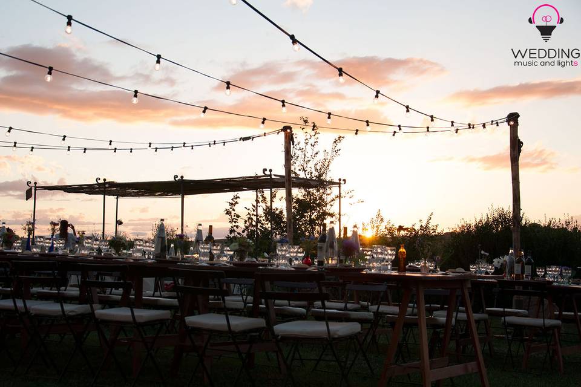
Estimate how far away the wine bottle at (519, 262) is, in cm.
587.9
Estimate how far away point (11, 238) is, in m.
8.01
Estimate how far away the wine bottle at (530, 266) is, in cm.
593.4
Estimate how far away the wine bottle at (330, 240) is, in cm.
496.1
